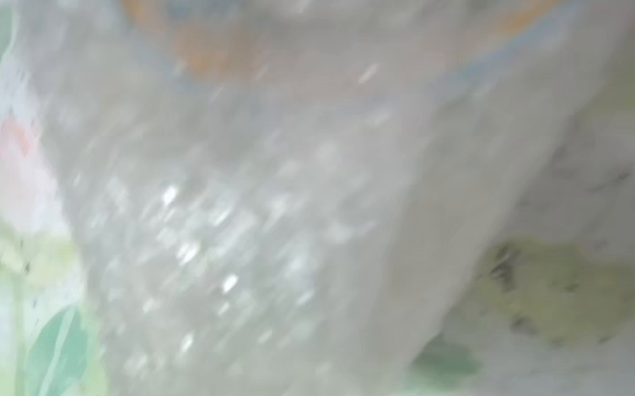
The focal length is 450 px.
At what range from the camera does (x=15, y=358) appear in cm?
16.7

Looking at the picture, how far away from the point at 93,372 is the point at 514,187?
160mm

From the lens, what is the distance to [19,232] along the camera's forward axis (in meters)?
0.16

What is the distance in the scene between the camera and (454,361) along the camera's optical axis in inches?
5.95

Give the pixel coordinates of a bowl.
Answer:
[198, 17]

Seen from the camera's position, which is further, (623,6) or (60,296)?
(60,296)

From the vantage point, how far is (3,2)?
15.8cm

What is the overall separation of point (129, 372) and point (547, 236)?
5.72 inches

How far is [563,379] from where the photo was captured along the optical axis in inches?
5.87

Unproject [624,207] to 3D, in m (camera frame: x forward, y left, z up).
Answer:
(0.145, -0.081, -0.003)

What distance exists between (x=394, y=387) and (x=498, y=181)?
68mm

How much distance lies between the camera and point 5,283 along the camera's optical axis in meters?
0.17

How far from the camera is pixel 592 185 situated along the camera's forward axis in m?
0.14

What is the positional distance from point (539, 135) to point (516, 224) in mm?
24

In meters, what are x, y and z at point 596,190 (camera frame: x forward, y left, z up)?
(0.146, -0.074, 0.001)

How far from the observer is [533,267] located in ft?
0.48
